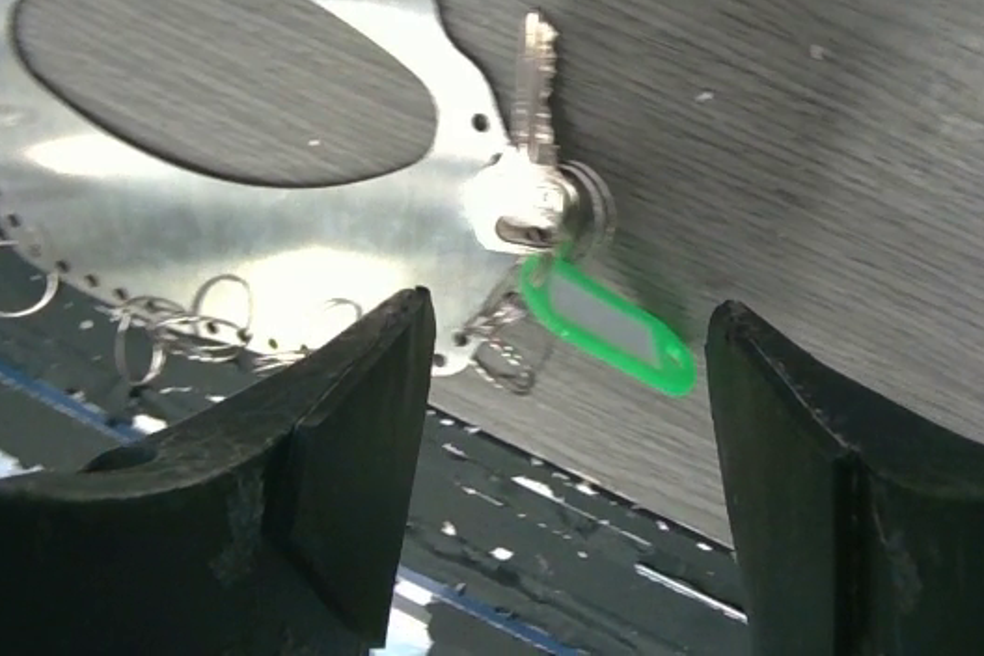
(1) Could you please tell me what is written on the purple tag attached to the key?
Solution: The tag is green, not purple, and no writing is visible.
(2) Hey, is the hand aimed at the green key at <604, 330> to within about 0.73 inches?
Solution: No.
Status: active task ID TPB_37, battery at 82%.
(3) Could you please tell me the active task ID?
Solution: It's TPB_37.
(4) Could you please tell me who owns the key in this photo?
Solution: Sorry, the photo can't show that.
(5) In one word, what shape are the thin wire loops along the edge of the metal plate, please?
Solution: Circular
